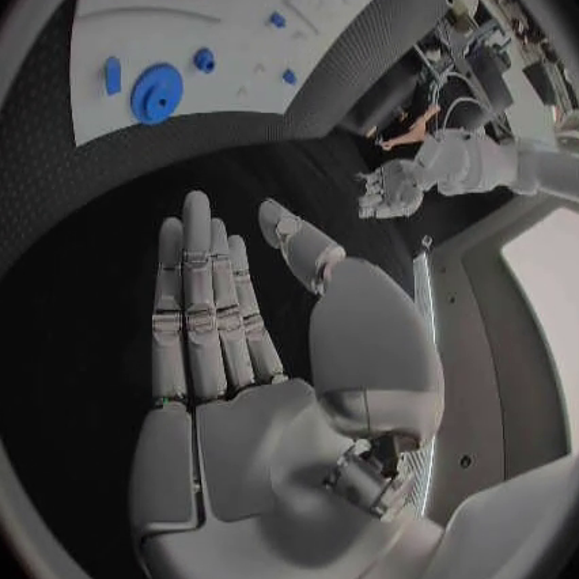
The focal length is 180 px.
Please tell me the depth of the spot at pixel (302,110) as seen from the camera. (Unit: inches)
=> roughly 15 in
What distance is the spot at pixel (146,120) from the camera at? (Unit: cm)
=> roughly 13 cm
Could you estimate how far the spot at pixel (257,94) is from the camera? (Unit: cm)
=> roughly 24 cm
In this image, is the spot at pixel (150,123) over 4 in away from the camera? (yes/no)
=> yes
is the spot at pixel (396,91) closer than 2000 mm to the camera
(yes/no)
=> yes
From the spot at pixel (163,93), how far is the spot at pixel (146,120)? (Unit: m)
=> roughly 0.03 m
